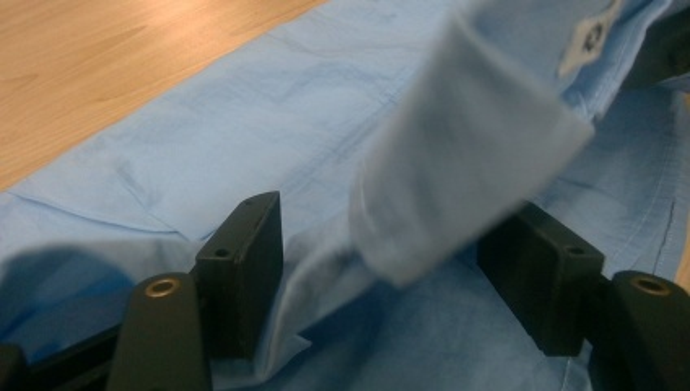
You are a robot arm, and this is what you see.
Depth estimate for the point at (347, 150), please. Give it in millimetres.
168 mm
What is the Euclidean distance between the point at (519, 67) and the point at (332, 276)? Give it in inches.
2.9 in
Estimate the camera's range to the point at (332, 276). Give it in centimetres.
10.8 cm
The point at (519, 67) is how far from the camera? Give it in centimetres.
8.0 cm
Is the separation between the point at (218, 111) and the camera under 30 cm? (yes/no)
yes
